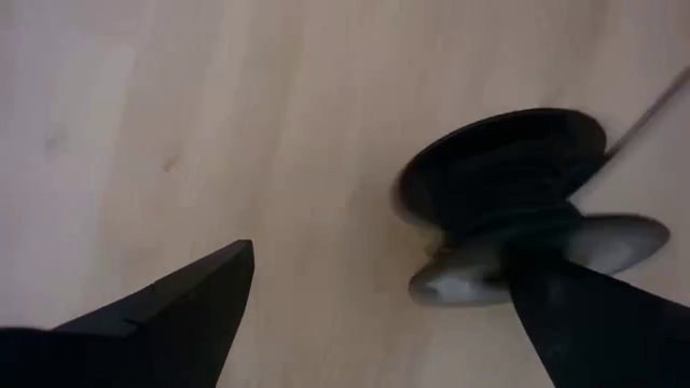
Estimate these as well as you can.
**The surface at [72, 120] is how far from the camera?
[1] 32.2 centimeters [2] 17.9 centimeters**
[2] 17.9 centimeters

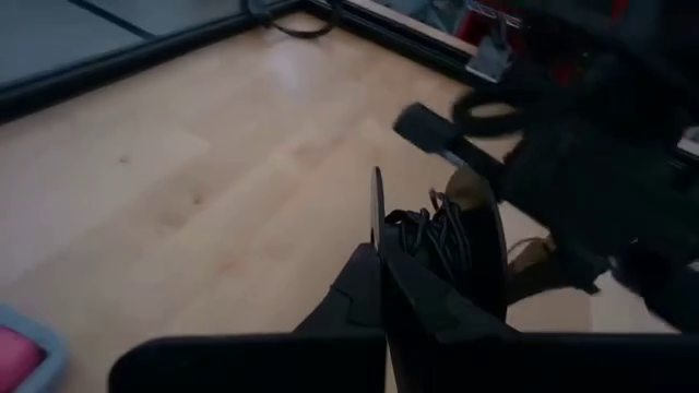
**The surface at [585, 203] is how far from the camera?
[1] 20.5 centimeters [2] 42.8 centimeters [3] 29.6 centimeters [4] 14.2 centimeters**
[4] 14.2 centimeters

